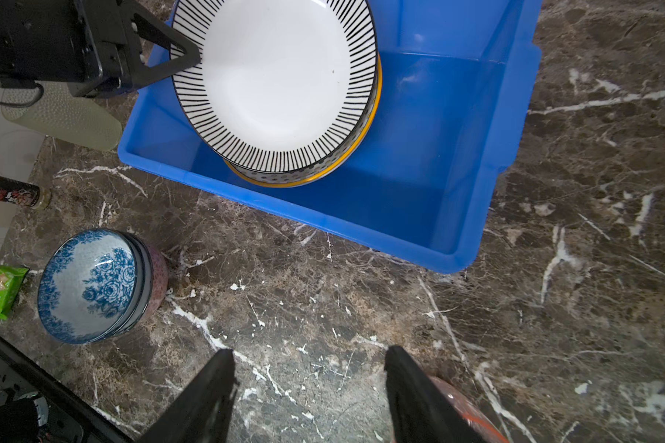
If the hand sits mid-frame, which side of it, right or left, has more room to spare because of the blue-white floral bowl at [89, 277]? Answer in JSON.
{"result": "right"}
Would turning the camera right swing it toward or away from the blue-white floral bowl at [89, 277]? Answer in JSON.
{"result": "away from"}
